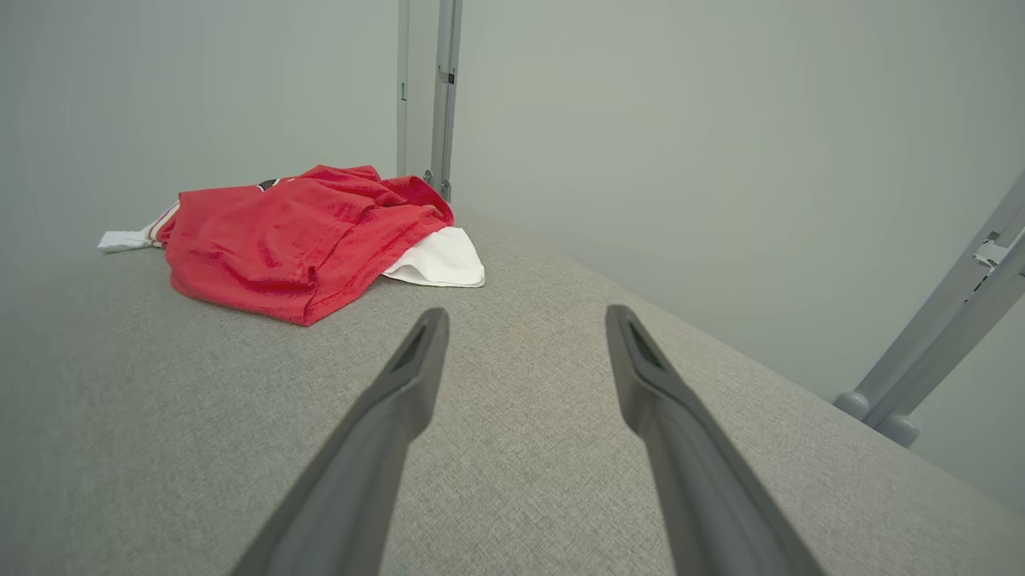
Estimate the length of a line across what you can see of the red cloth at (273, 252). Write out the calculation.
Physical span ≈ 27.3 cm
Endpoints: (172, 273), (453, 217)
Apparent span = √((453 - 172)² + (273 - 217)²) = 287 px
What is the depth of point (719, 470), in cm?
6.2
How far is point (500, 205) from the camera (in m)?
0.950
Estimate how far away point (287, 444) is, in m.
0.216
